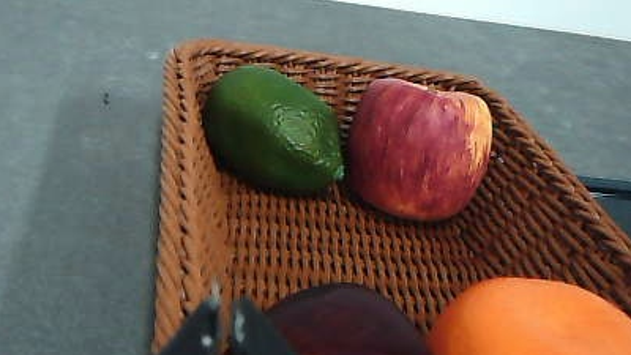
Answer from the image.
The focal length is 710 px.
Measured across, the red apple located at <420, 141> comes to 68 millimeters.
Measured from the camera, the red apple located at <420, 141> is 343 millimeters away.
